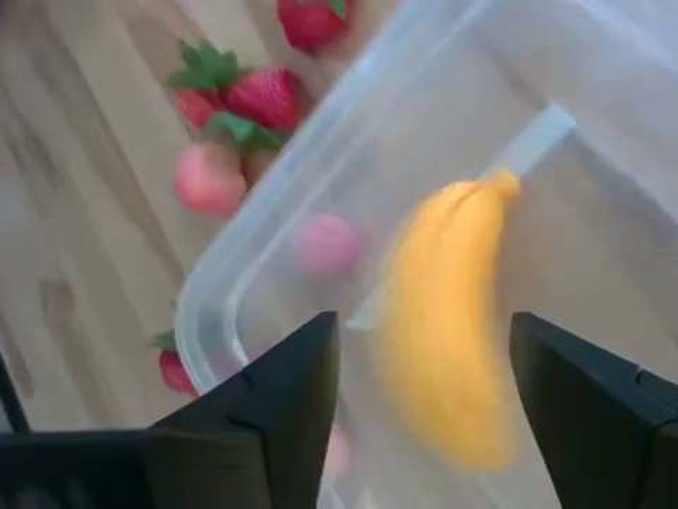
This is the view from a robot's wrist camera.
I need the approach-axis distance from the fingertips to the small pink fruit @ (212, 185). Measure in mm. 104
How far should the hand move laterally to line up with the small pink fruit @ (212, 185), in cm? 9.1 to the left
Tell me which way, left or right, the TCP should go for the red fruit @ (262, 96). left
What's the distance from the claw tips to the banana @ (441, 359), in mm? 41
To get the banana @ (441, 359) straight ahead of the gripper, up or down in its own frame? down
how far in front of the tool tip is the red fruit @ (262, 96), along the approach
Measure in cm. 10.3
